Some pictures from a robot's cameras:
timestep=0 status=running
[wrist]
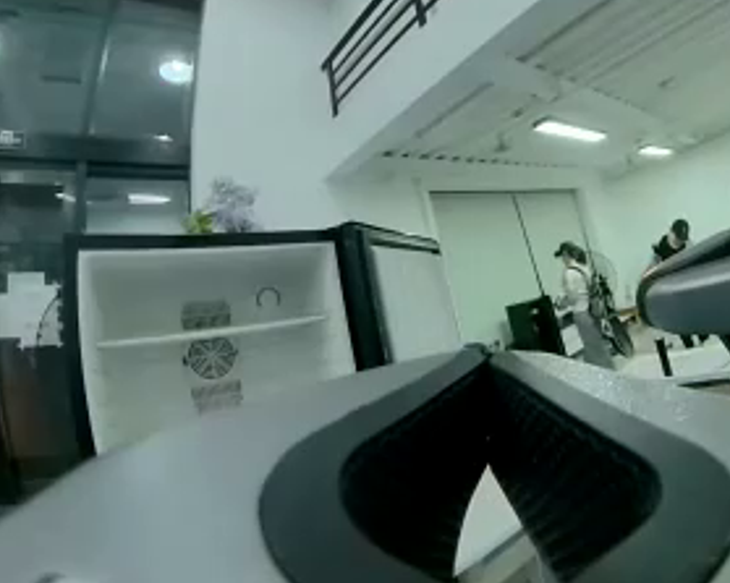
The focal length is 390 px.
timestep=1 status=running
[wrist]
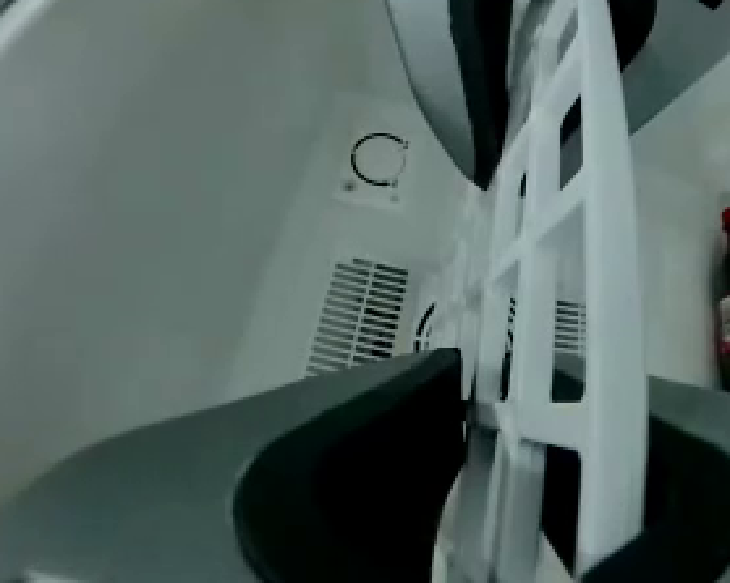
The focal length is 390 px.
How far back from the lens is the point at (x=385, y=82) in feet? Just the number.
0.9

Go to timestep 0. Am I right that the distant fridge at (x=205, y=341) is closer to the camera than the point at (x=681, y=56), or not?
yes

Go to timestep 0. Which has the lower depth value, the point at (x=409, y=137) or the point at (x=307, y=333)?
point at (x=307, y=333)

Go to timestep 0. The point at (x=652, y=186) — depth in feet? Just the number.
16.3

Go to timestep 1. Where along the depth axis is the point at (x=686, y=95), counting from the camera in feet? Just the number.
0.6

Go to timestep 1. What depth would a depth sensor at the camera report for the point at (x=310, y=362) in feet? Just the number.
0.8

